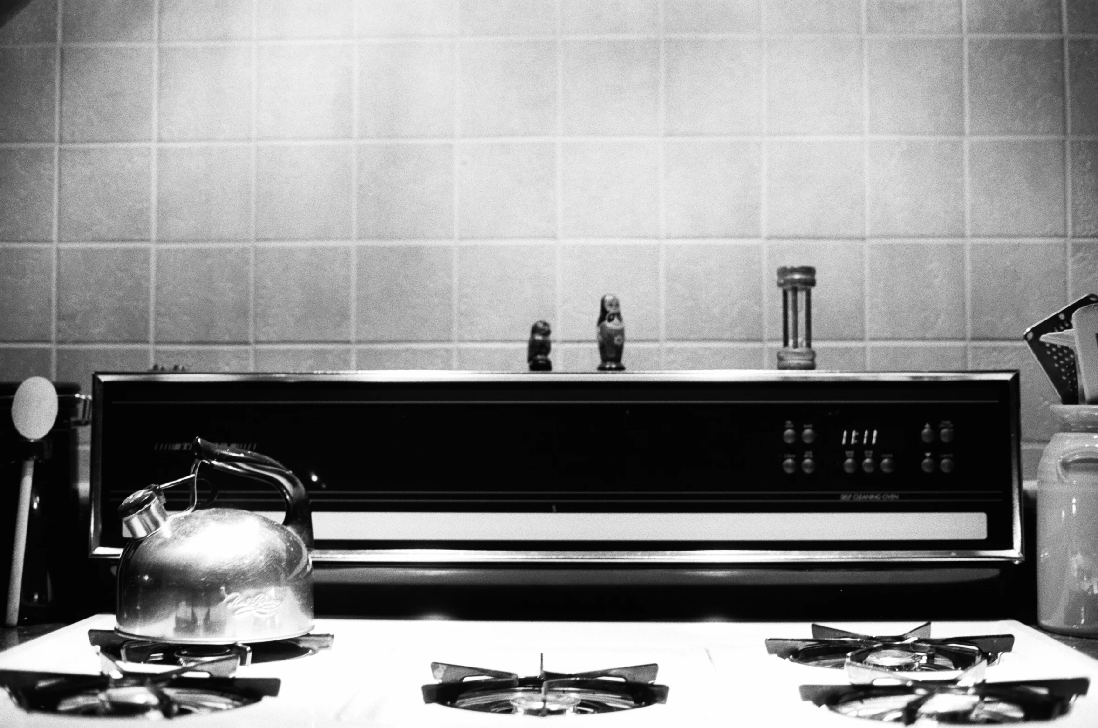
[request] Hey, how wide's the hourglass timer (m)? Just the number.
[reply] 0.03
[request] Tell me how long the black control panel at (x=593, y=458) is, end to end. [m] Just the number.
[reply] 0.78
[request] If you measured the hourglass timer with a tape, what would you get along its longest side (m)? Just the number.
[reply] 0.09
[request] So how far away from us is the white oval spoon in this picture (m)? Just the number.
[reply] 1.29
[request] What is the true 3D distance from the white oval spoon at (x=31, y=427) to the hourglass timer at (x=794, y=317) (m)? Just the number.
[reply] 0.69
